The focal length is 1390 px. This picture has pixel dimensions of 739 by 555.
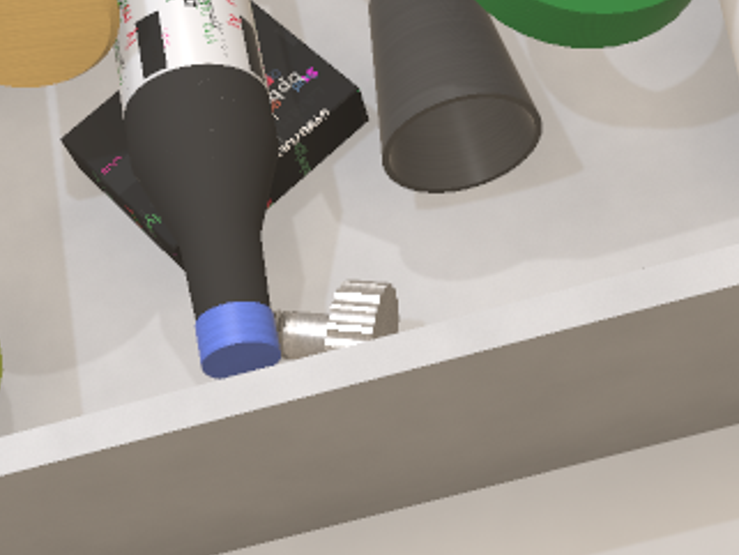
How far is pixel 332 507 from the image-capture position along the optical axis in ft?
1.713

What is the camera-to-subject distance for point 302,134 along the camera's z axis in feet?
1.945

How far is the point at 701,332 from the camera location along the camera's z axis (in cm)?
45.1

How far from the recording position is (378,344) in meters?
0.438

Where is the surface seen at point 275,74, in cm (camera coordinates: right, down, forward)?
(-4.1, -8.8, 61.0)

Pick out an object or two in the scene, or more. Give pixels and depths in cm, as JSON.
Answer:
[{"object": "bottle", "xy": [196, 97], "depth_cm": 53.7}]

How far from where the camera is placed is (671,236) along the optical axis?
1.867 feet

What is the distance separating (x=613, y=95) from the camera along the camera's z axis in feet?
1.987

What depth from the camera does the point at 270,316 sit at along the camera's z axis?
51.6 centimetres

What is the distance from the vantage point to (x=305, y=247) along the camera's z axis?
597 millimetres

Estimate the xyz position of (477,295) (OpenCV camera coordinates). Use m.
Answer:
(0.044, 0.008, 0.572)
